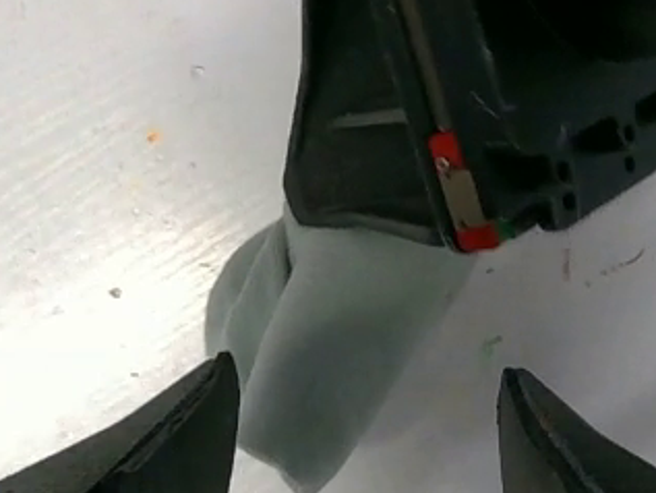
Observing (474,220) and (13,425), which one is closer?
(474,220)

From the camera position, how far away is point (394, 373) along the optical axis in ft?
0.64

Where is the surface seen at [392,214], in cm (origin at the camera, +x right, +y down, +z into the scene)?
(1.4, -0.7, 17.2)

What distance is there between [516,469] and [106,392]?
133 millimetres

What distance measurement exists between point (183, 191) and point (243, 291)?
0.03 m

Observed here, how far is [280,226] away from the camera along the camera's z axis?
21.7 centimetres

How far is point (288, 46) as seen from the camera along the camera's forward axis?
8.89 inches

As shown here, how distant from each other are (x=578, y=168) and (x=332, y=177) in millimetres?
70

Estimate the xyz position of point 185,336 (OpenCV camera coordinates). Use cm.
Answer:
(-3.8, 2.5, 22.4)

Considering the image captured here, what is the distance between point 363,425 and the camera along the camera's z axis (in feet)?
0.63

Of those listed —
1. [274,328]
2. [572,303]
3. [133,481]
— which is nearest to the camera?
[133,481]

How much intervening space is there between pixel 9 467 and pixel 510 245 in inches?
5.89

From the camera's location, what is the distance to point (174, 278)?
225mm

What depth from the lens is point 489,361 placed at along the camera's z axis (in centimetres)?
22.0

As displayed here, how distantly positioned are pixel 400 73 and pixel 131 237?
0.398 feet

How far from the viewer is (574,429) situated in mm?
108

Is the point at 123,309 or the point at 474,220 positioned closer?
the point at 474,220

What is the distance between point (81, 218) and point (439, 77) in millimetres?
138

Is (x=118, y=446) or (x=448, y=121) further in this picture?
(x=448, y=121)

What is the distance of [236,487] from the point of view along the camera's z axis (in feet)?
0.73

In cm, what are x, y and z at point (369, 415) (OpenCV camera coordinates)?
(1.0, 4.0, 19.2)

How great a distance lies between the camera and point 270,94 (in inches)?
8.88

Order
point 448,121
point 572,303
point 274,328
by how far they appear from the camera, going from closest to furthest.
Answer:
point 448,121 → point 274,328 → point 572,303
